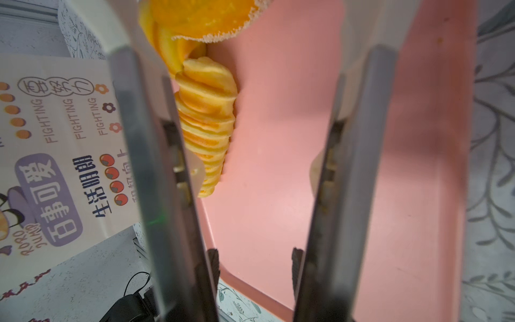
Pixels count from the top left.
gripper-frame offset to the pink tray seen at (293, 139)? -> Right: 1.3 in; up: 1.2 in; forward: 3.1 in.
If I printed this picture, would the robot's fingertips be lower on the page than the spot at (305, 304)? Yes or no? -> No.
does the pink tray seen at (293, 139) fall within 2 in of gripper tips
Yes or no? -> No.
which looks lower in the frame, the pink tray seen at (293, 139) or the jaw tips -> The jaw tips.
